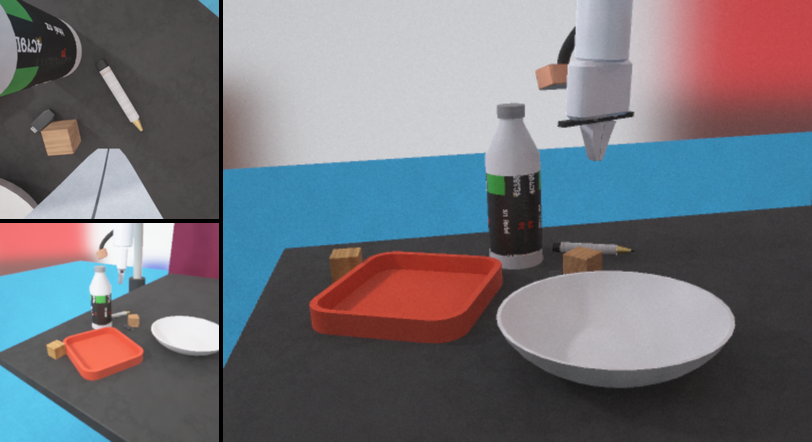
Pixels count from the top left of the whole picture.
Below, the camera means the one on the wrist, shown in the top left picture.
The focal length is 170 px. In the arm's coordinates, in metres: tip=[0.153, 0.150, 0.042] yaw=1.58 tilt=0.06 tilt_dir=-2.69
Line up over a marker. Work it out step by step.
Marker: at (118, 93)
Going straight down, the gripper lands at: (121, 104)
Gap right in the image ≈ -0.002 m
Gap up in the image ≈ 0.012 m
Image right, in the arm's axes = (cos(yaw), sin(yaw)) = (cos(1.58), sin(1.58)) = (-0.009, 1.000)
Image up, in the arm's axes = (-sin(yaw), cos(yaw)) = (-1.000, -0.009)
Move = gap right × image right + gap up × image up = -0.002 × (-0.009, 1.000) + 0.012 × (-1.000, -0.009) = (-0.012, -0.002) m
New position = tip + move = (0.153, 0.150) + (-0.012, -0.002) = (0.141, 0.148) m
Length of the move = √((-0.012)² + (-0.002)²) = 0.012 m
Lined up before the move (within 0.02 m)? 0.012 < 0.02, so yes
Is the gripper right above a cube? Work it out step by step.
Cube: at (61, 137)
Going straight down, the gripper lands at: (121, 104)
Gap right in the image ≈ -0.062 m
Gap up in the image ≈ -0.031 m
Image right, in the arm's axes = (cos(yaw), sin(yaw)) = (cos(1.58), sin(1.58)) = (-0.009, 1.000)
Image up, in the arm's axes = (-sin(yaw), cos(yaw)) = (-1.000, -0.009)
Move = gap right × image right + gap up × image up = -0.062 × (-0.009, 1.000) + (-0.031) × (-1.000, -0.009) = (0.032, -0.062) m
New position = tip + move = (0.153, 0.150) + (0.032, -0.062) = (0.185, 0.088) m
Length of the move = √(0.032² + (-0.062)²) = 0.070 m
Lined up (within 0.02 m)? 0.070 ≥ 0.02, so no
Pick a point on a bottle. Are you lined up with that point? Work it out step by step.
Bottle: at (21, 48)
Going straight down, the gripper lands at: (121, 104)
Gap right in the image ≈ -0.042 m
Gap up in the image ≈ 0.054 m
Image right, in the arm's axes = (cos(yaw), sin(yaw)) = (cos(1.58), sin(1.58)) = (-0.009, 1.000)
Image up, in the arm's axes = (-sin(yaw), cos(yaw)) = (-1.000, -0.009)
Move = gap right × image right + gap up × image up = -0.042 × (-0.009, 1.000) + 0.054 × (-1.000, -0.009) = (-0.054, -0.042) m
New position = tip + move = (0.153, 0.150) + (-0.054, -0.042) = (0.099, 0.108) m
Length of the move = √((-0.054)² + (-0.042)²) = 0.068 m
Lined up (within 0.02 m)? 0.068 ≥ 0.02, so no
